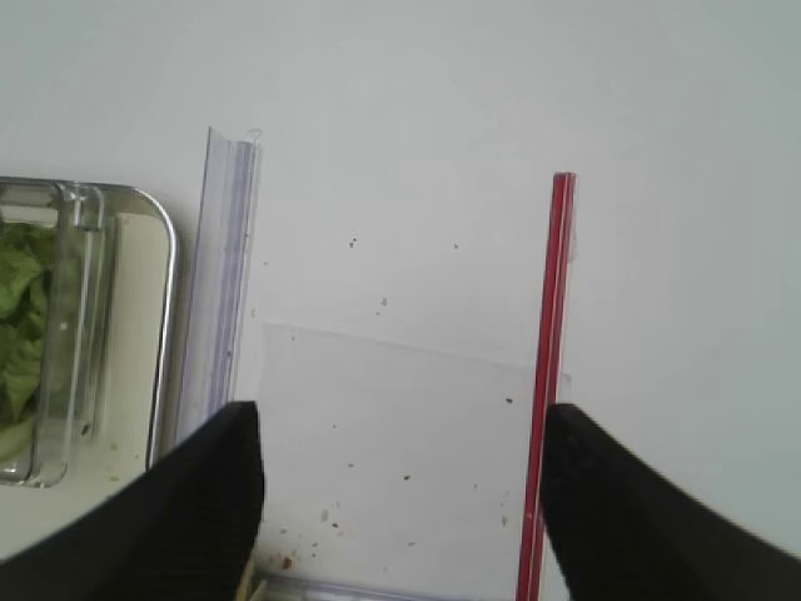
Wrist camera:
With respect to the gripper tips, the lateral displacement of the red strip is 0.08 metres right.
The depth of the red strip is 0.30 metres.
